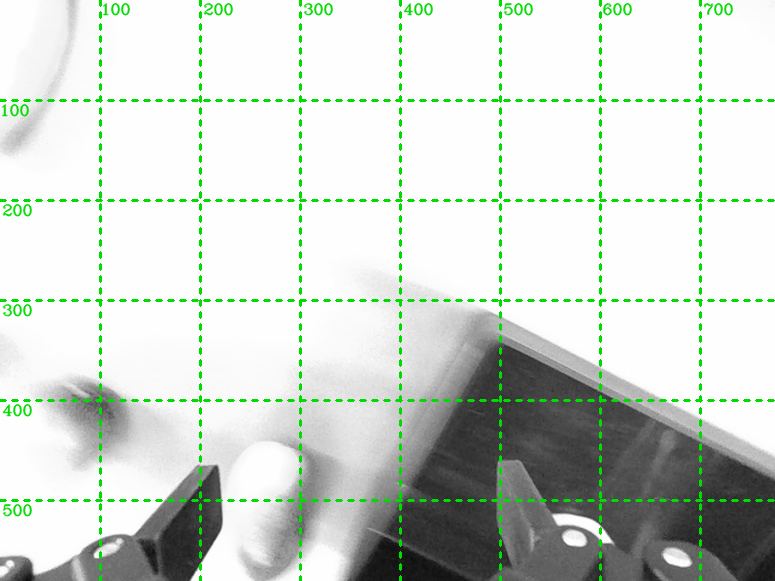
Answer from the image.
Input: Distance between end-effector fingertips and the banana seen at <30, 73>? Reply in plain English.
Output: From the fingertips, the distance to the banana seen at <30, 73> comes to 38.8 cm.
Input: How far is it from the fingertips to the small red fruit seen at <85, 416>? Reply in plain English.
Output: From the fingertips, the distance to the small red fruit seen at <85, 416> comes to 34.2 cm.
